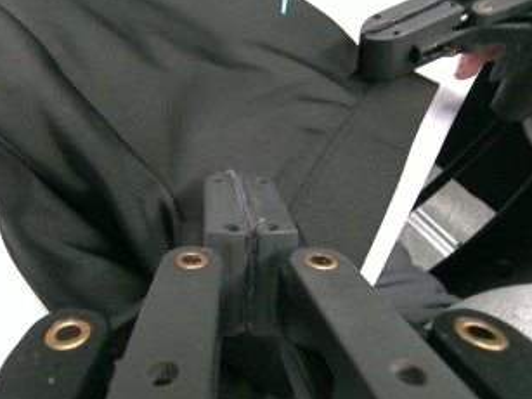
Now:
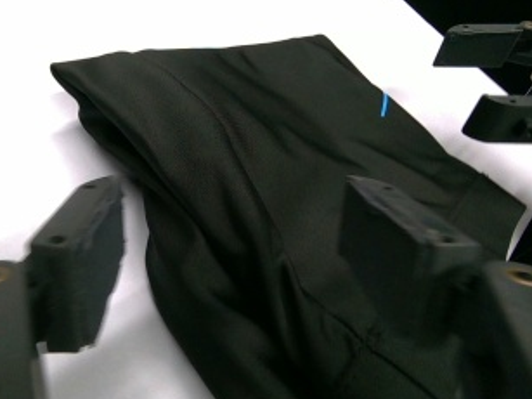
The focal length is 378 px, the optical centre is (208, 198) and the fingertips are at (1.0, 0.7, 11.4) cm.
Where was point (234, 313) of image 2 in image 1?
[97, 260]
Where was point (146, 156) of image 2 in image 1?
out of view
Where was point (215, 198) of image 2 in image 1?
[39, 129]
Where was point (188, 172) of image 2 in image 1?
out of view
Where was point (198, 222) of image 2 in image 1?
[25, 161]
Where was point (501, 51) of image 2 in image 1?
out of view
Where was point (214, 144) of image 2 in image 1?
[27, 63]
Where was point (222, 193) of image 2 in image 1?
[47, 122]
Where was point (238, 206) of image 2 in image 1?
[69, 135]
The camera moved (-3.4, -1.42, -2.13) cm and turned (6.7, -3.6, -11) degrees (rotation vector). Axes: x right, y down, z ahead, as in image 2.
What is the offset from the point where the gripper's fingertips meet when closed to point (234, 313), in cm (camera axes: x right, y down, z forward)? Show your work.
Match in image 1: (97, 260)
Lens distortion: small
Corrected for the turn = (97, 260) rotated by (-6.7, 3.6, 11) degrees = (106, 284)
Disparity in x = 106 − 234 = -128 px
Pixels from centre = 106 − 208 = -102 px
Depth = (focal length × move right − pixels from centre × move ahead) ÷ disparity = (378 × (-3.4) − (-102) × (-2.13)) ÷ (-128) = (-1285.2 − 217.26) ÷ (-128) = -1502.46 ÷ (-128) = 11.7 cm
Right of the camera = (x − centre x) × depth ÷ focal length = (234 − 208) × 11.7 ÷ 378 = 0.8 cm
Down from the camera = (y − centre y) × depth ÷ focal length = (313 − 198) × 11.7 ÷ 378 = 3.6 cm
From the fingertips = (right, down, depth) − fingertips = (0.8, 3.6, 11.7) − (1.0, 0.7, 11.4) = (-0.2, 2.9, 0.3) cm
Would the fingertips close on that exact spot? no
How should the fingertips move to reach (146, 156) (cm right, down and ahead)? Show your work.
Match in image 1: out of view, so can't triangulate
Depth by eye ≈ 12.7 cm
Right of the camera = (x − centre x) × depth ÷ focal length = (146 − 208) × 12.7 ÷ 378 = -2.1 cm
Down from the camera = (y − centre y) × depth ÷ focal length = (156 − 198) × 12.7 ÷ 378 = -1.4 cm
From the fingertips = (right, down, depth) − fingertips = (-2.1, -1.4, 12.7) − (1.0, 0.7, 11.4) = (-3.1, -2.1, 1.3) cm
Would the fingertips close on that exact spot? no
